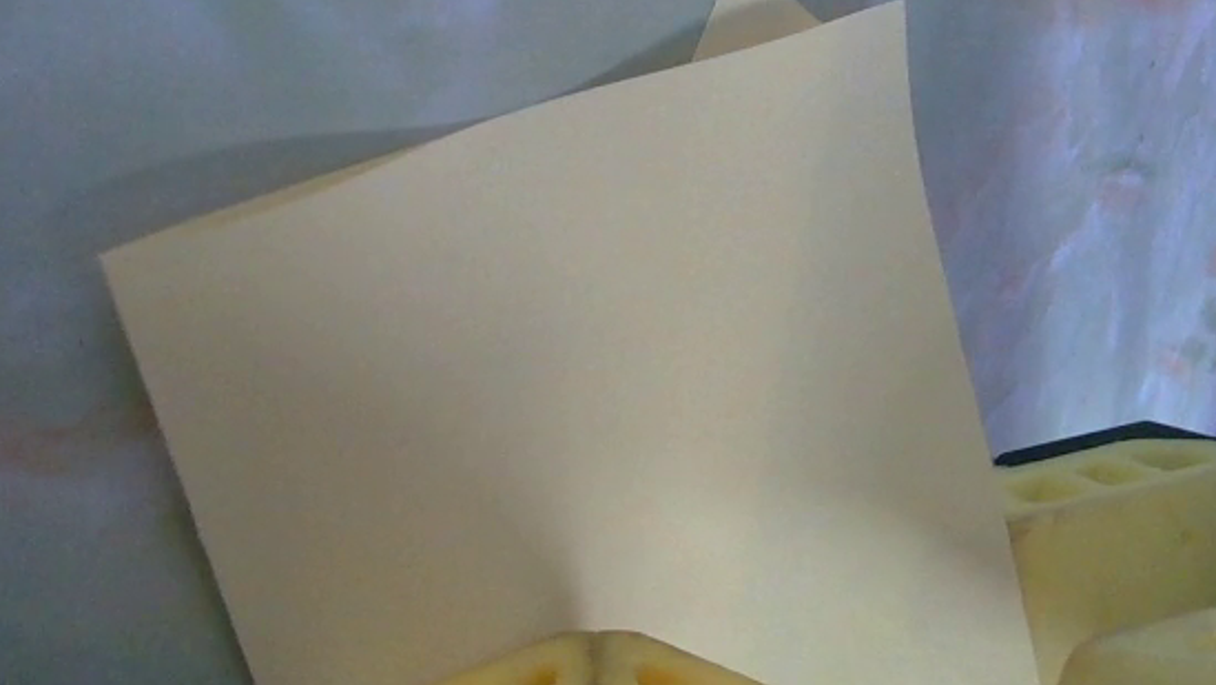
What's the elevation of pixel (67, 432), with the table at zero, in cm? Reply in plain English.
It's 0.0 cm up.
